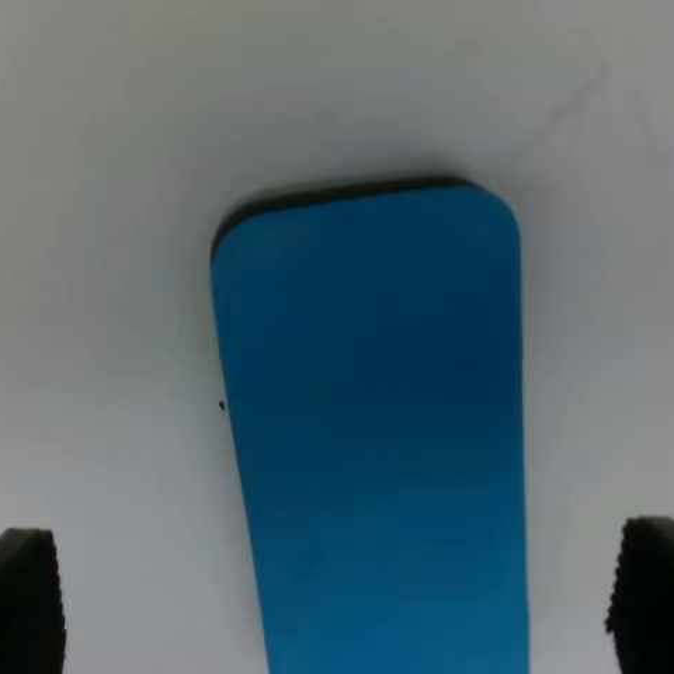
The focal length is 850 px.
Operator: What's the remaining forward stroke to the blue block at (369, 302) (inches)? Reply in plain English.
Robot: Ignoring sideways offset, the blue block at (369, 302) is ahead of the fingertips along the gripper's pointing direction by 1.2 in.
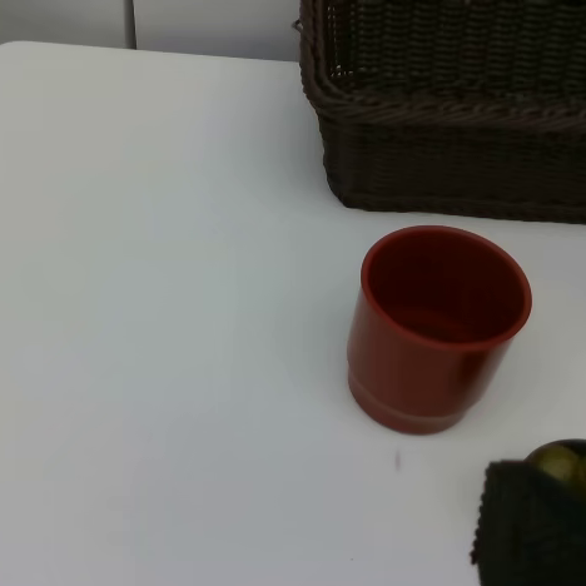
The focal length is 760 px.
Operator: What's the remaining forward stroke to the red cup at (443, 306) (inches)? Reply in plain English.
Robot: Ignoring sideways offset, the red cup at (443, 306) is ahead of the fingertips along the gripper's pointing direction by 11.4 in.
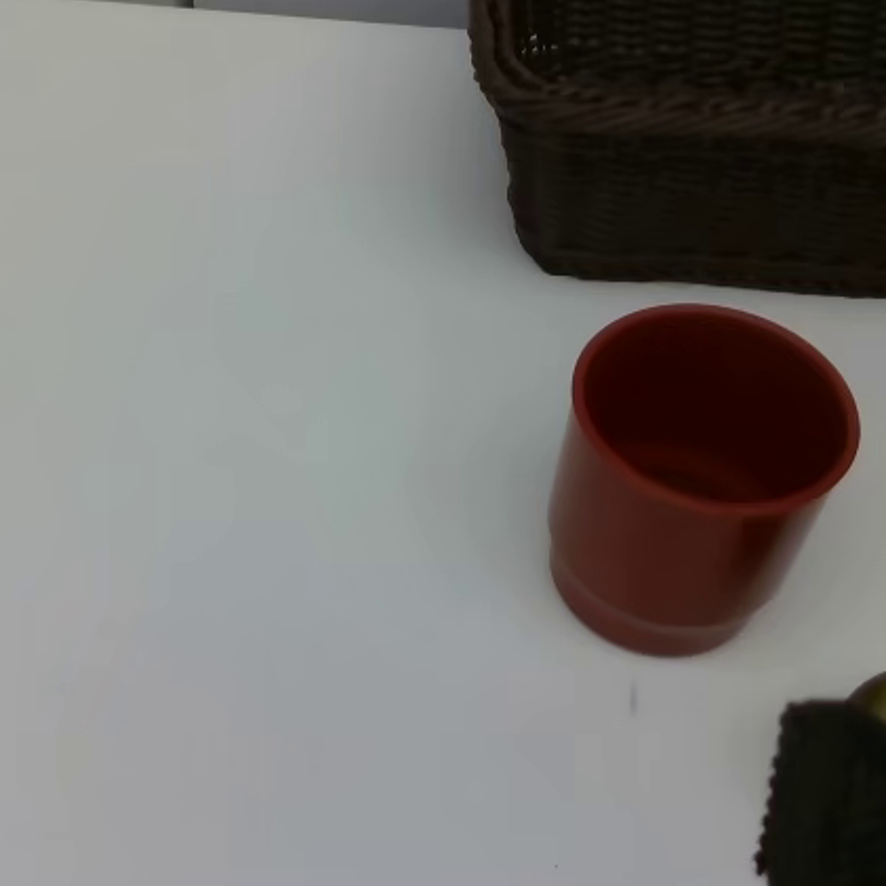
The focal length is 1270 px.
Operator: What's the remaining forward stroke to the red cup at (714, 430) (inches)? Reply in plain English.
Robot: Ignoring sideways offset, the red cup at (714, 430) is ahead of the fingertips along the gripper's pointing direction by 11.3 in.
